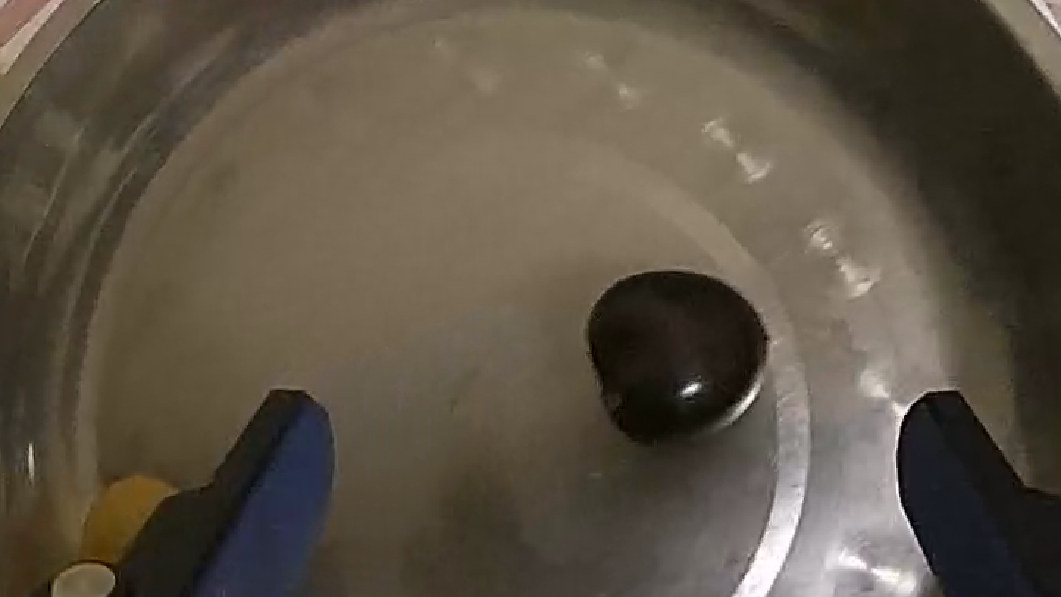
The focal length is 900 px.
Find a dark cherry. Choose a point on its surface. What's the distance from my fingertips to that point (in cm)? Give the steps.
Where the fingertips would meet: at (617, 416), depth: about 12.9 cm
Dark cherry: at (673, 340), depth: about 13.6 cm
Ahead = object depth - fingertip depth = 13.6 - 12.9 = 0.7 cm
Right of the fingertips: about 0.9 cm
Down from the fingertips: about -1.0 cm
Straight-line distance = sqrt(ahead^2 + right^2 + down^2) = sqrt(0.7^2 + 0.9^2 + (-1.0)^2) = 1.5 cm
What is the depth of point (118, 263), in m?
0.169
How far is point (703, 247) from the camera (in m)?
0.165
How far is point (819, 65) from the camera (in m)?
0.168
